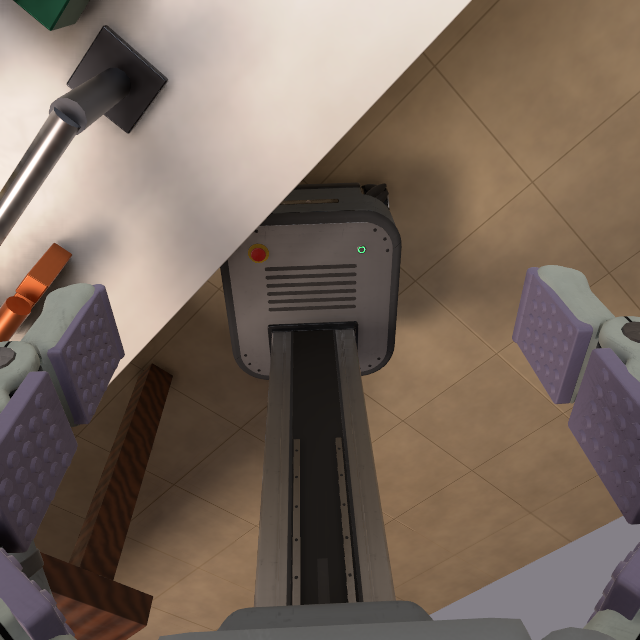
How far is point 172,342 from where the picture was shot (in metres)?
1.614

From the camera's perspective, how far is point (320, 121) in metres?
0.546

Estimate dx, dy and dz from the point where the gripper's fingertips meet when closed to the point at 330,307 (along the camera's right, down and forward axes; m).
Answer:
(0.026, -0.027, 1.124)

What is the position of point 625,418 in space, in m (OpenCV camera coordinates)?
(0.056, 0.018, 0.096)

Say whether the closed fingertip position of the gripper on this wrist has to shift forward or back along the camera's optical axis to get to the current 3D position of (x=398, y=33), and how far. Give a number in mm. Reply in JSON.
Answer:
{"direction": "forward", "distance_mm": 363}

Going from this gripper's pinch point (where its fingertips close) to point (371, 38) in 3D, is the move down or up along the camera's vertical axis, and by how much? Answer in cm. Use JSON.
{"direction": "up", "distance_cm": 26.7}

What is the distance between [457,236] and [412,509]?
47.61 inches

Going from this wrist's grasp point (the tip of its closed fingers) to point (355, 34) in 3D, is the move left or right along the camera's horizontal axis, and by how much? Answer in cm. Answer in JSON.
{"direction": "right", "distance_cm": 3.4}

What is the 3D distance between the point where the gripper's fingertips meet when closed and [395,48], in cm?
45.9

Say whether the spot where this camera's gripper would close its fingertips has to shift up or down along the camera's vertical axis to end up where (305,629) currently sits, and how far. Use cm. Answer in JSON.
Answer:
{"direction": "down", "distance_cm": 3.4}

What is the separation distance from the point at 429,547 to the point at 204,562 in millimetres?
980

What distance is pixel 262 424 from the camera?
1.827 m

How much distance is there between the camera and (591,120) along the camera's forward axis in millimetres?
1283

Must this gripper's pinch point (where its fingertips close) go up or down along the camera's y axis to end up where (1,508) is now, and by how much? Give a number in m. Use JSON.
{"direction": "down", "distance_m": 0.034}

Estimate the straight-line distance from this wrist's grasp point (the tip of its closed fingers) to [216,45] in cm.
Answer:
45.7

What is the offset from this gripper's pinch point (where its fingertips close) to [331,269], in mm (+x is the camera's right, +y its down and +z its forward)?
(27, -113, 1068)

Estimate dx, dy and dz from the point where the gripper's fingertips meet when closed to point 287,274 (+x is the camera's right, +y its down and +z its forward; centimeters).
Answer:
(-7.4, -10.2, 107.1)

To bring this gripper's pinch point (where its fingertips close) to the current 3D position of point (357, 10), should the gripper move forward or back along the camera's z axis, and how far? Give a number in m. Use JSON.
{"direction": "forward", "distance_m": 0.351}

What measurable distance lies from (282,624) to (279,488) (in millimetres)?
372

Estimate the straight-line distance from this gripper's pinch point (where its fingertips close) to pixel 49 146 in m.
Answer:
0.360
